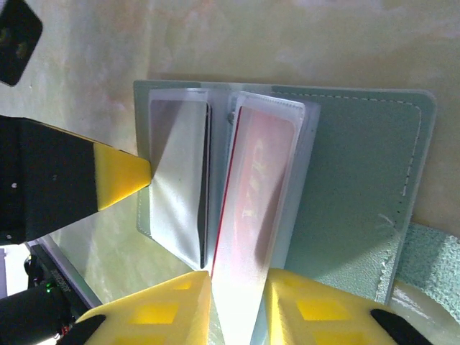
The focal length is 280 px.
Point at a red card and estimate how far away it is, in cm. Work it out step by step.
Location: (251, 195)
Opposite edges: (232, 314), (269, 113)
Apparent span = sqrt((269 - 232)^2 + (314 - 113)^2) = 204 px
Real span ≈ 8.4 cm
Distance = focal length * real span / apparent span = 280 * 8.4 / 204 = 11.5 cm
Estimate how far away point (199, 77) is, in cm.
15.0
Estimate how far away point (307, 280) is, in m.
0.079
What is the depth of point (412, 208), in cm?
9.3
